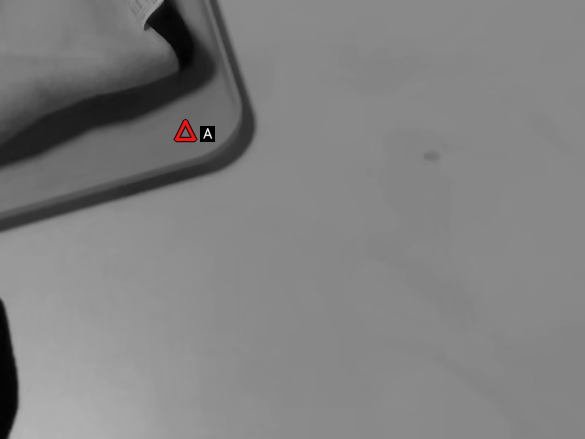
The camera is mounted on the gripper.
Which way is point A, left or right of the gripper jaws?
Left.
